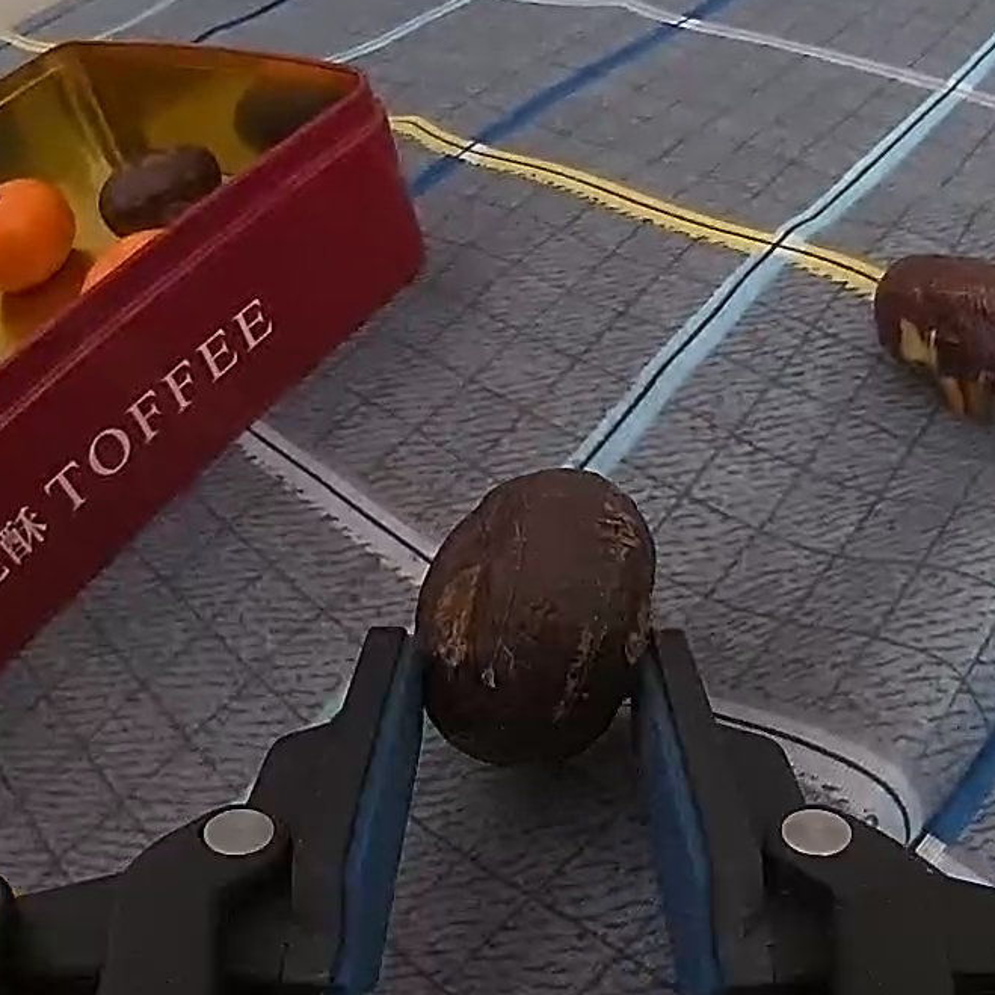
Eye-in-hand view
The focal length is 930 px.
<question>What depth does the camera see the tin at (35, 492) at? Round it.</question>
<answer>6 in</answer>
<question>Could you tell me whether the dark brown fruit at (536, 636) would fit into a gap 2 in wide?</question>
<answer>yep</answer>
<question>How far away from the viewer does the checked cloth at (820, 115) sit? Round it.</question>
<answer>10 in</answer>
